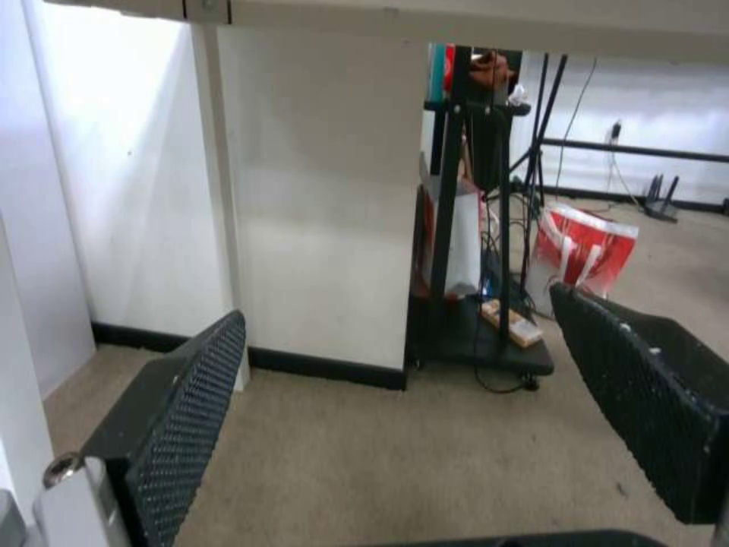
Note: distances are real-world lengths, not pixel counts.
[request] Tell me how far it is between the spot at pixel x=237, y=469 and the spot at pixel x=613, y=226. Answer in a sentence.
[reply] The spot at pixel x=237, y=469 and the spot at pixel x=613, y=226 sit about 48.6 inches from each other.
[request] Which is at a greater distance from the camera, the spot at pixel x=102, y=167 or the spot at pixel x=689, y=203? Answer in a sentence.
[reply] Comparing how far the spot at pixel x=102, y=167 and the spot at pixel x=689, y=203 are from the camera, the farther is the spot at pixel x=689, y=203.
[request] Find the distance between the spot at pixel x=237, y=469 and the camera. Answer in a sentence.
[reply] Relative to the camera, the spot at pixel x=237, y=469 sits at a depth of 30.7 inches.
